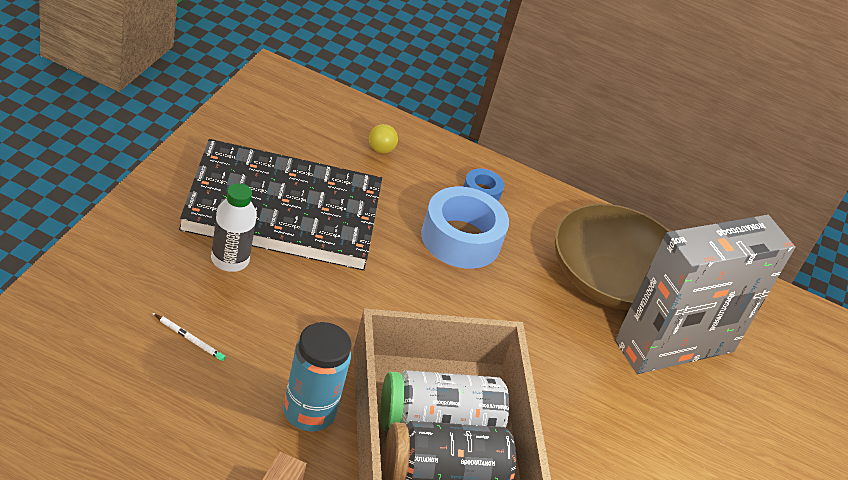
- From this vantage point, how far off is the pen located at x=190, y=337?
- 1.47 m
- Based on this photo, what's the distance between the jar located at x=317, y=376 and the pen located at x=190, y=337?
- 0.21 m
- How far does pixel x=89, y=140 lie from the point of view of this shot?
- 2.85 m
- Checking: how far is pixel x=45, y=44 from my camera right now?
- 3.00 m
- How much distance lies between pixel x=45, y=44 and pixel x=769, y=408, point to point?
- 2.09 m
- Work out how far the jar located at x=317, y=376 is from the camera's viewpoint.
- 1.34 m
